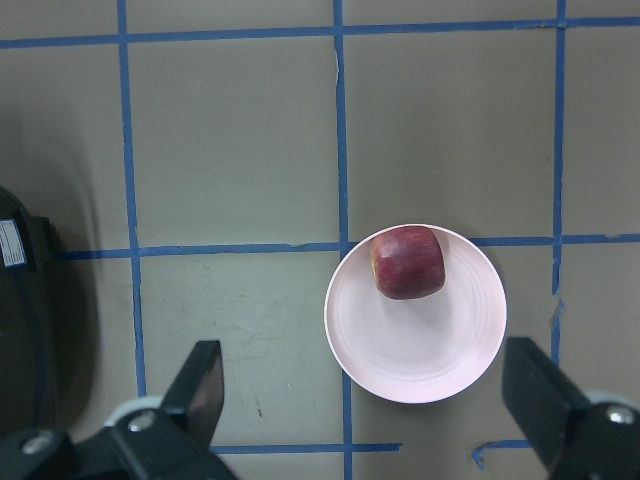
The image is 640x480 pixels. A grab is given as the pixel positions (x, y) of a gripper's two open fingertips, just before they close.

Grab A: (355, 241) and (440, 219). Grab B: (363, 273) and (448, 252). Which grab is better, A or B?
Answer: B

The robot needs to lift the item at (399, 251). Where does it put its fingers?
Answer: [[362, 268], [449, 256]]

